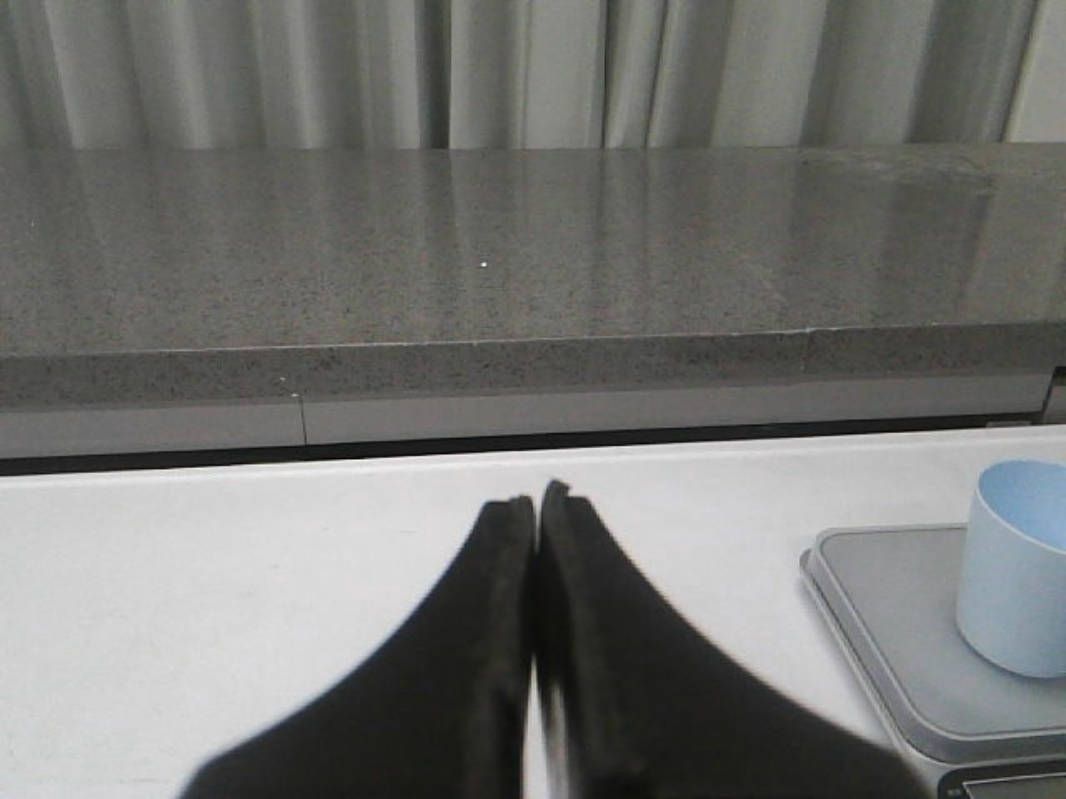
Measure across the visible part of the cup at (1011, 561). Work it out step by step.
Real size ≈ 9.8 cm
Opposite edges: (1011, 461), (1011, 669)
Size in the image = 669 − 461 = 208 px
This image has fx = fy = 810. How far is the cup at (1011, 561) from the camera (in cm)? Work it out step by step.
Depth = focal length × real size / size in the image = 810 × 9.8 / 208 = 38.2 cm
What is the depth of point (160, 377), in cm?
56.7
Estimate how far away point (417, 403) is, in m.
0.602
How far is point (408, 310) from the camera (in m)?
0.625
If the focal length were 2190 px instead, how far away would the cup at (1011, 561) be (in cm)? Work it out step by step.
Depth = focal length × real size / size in the image = 2190 × 9.8 / 208 = 103.2 cm
